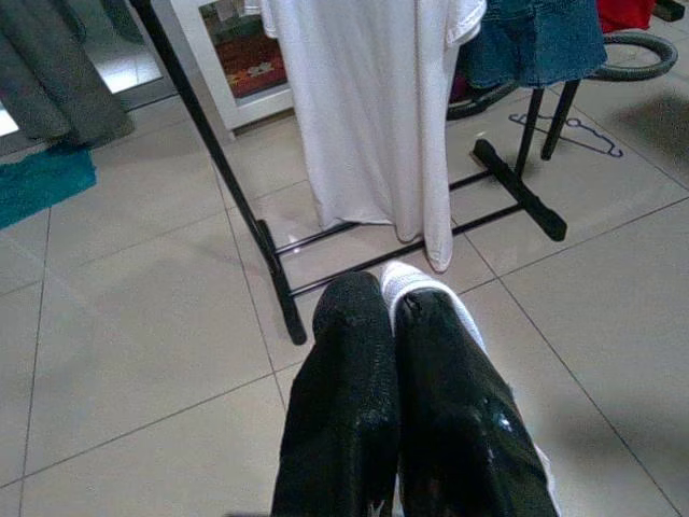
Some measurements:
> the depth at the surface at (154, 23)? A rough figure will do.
Roughly 59 centimeters
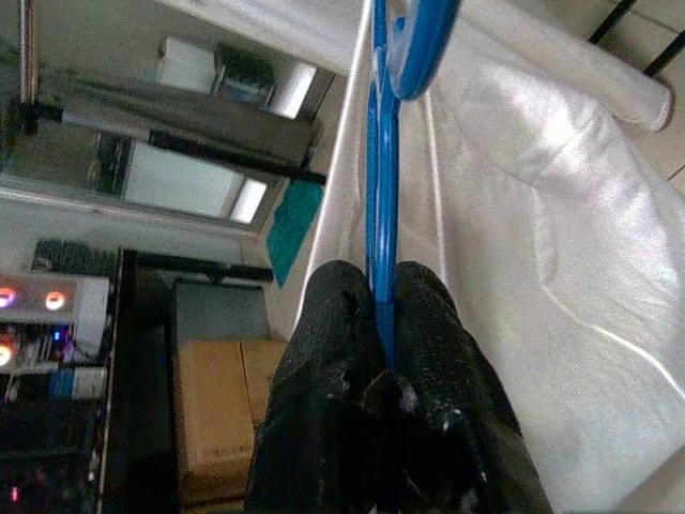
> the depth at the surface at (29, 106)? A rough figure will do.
Roughly 64 centimeters
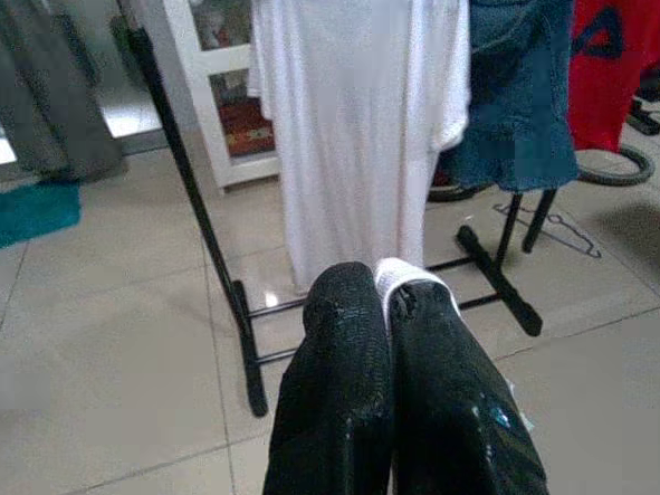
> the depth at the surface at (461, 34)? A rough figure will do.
Roughly 62 centimeters
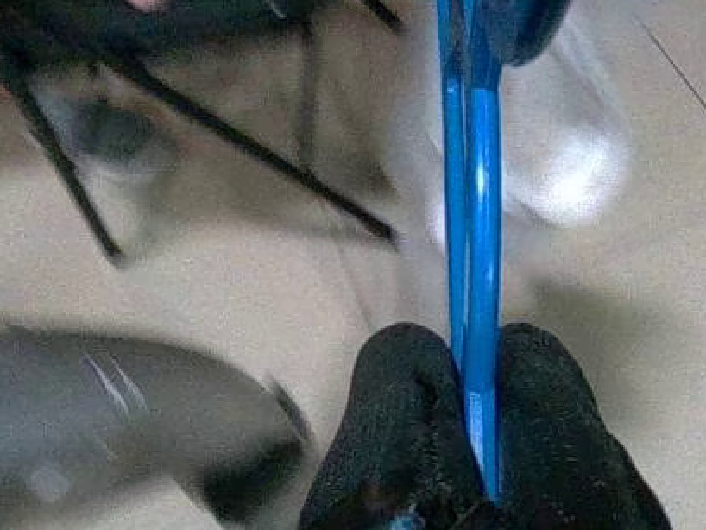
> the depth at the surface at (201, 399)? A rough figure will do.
Roughly 42 centimeters
